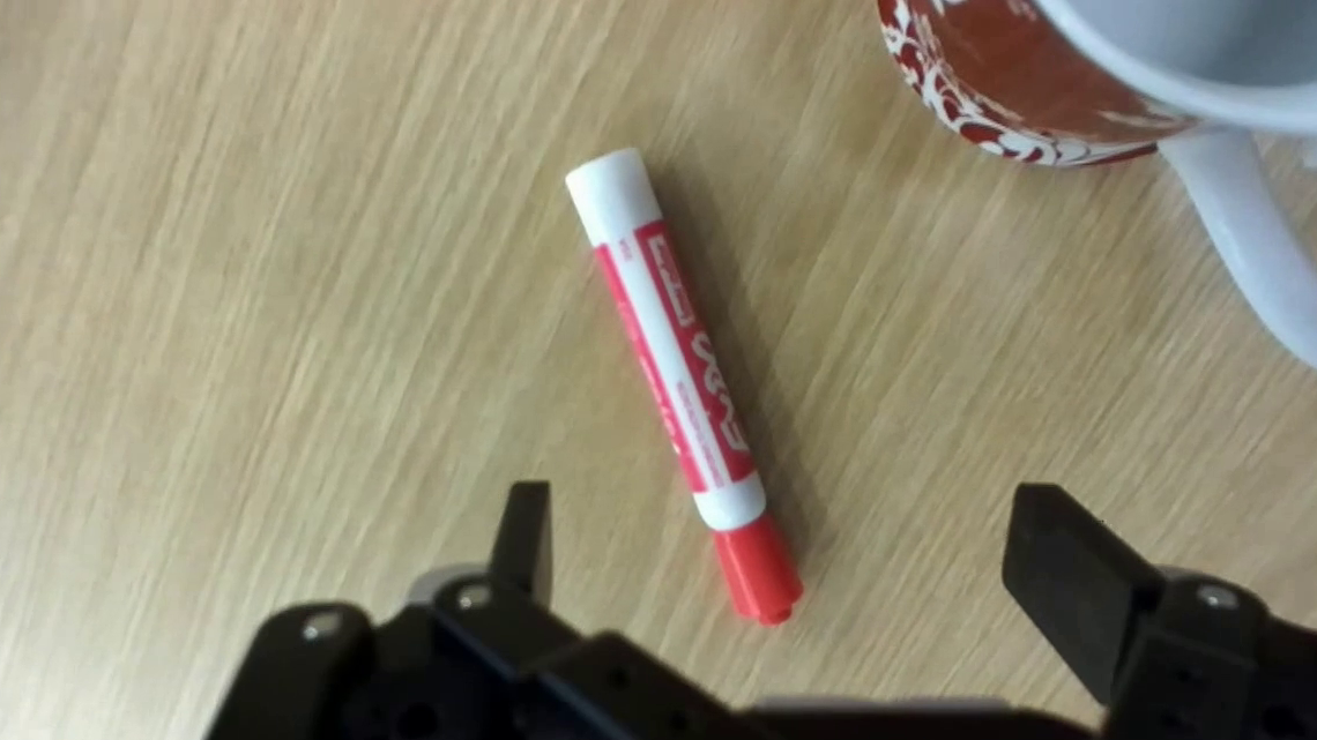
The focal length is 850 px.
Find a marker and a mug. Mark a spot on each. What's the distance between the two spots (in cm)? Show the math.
Marker: pixel (608, 182), depth ≈ 19.4 cm
Mug: pixel (1076, 82), depth ≈ 12.1 cm
Gap in the image plane ≈ 6.8 cm
Depth gap = 19.4 - 12.1 = 7.3 cm
Straight-line distance = √(gap in the image plane² + depth gap²) = √(6.8² + 7.3²) = 10.0 cm
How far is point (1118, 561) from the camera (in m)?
0.127
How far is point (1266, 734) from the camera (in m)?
0.113
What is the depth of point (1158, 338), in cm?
19.5
